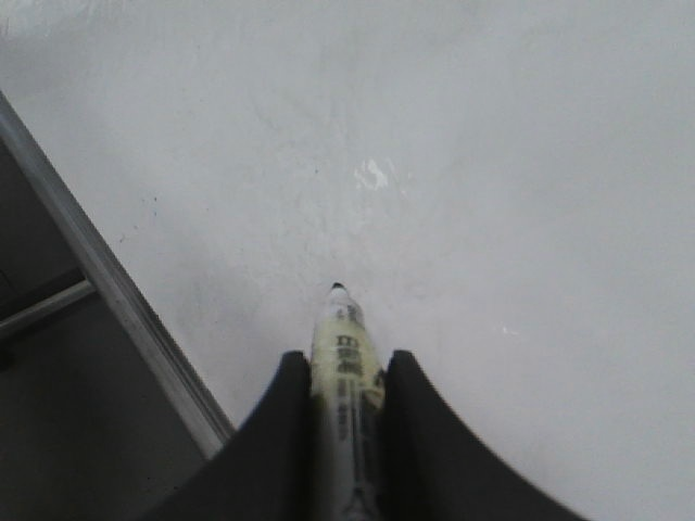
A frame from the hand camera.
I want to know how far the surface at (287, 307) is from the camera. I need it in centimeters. 23.5
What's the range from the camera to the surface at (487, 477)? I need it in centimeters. 7.0
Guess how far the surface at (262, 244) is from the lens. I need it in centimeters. 24.5
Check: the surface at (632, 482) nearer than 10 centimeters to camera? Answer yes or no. no
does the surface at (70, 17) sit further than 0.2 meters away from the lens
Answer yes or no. yes
